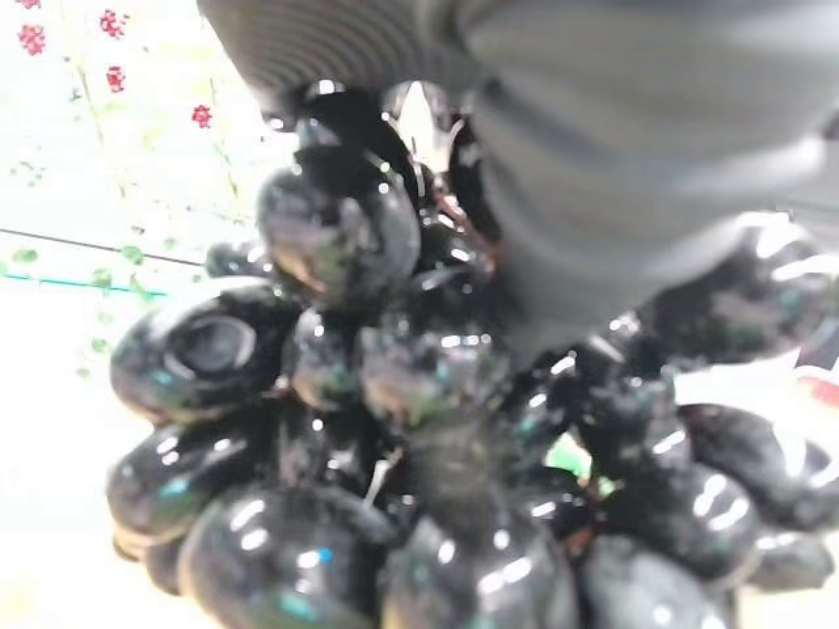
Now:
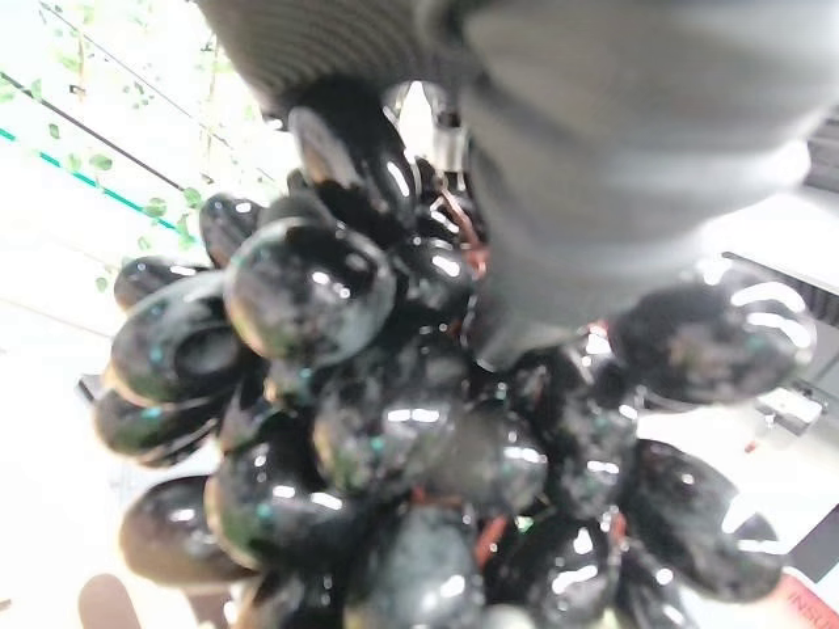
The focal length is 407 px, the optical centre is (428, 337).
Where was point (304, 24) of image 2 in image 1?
on the gripper
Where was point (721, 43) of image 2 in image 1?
on the gripper
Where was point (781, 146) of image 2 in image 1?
on the gripper
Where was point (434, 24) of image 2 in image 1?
on the gripper
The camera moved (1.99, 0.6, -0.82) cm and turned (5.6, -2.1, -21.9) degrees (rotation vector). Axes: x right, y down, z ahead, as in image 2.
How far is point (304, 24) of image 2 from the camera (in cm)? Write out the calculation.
Match in image 1: it moves with the camera, so can't triangulate
Depth ≈ 5.9 cm
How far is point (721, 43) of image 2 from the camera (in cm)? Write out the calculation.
Match in image 1: it moves with the camera, so can't triangulate
Depth ≈ 4.0 cm
